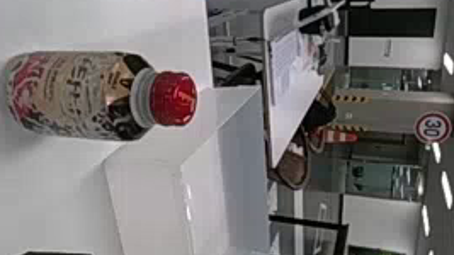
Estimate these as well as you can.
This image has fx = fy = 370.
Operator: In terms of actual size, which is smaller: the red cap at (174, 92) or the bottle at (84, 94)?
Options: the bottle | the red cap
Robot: the red cap
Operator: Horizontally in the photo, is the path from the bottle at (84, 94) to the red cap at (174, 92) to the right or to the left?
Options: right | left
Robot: right
